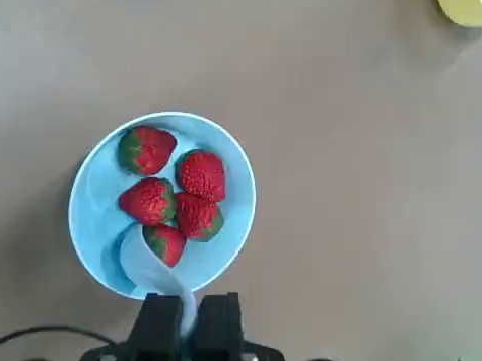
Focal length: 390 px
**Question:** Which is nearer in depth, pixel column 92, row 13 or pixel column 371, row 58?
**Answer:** pixel column 92, row 13

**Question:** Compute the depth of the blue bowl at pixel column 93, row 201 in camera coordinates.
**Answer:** around 24.8 centimeters

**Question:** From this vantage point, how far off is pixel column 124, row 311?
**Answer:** around 28.2 centimeters

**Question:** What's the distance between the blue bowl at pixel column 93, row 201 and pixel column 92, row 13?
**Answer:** around 11.9 centimeters

